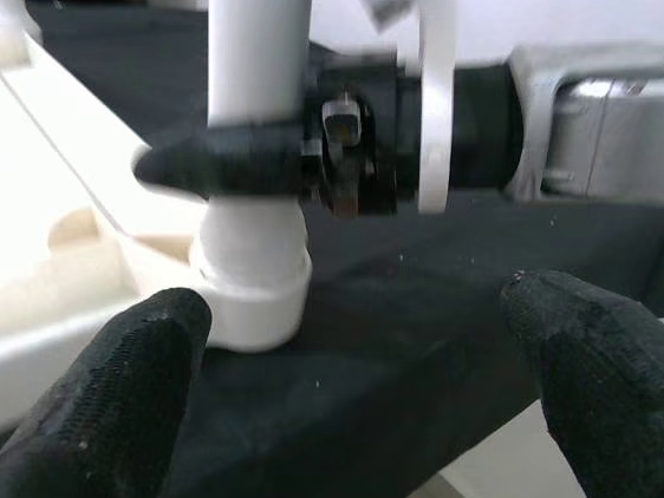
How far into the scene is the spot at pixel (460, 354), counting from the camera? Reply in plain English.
25.9 cm or so.
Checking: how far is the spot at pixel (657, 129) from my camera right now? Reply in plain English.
Close to 15.5 cm.
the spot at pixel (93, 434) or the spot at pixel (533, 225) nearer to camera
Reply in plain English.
It's the spot at pixel (93, 434).
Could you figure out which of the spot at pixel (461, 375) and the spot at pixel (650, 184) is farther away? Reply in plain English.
Farther: the spot at pixel (461, 375)
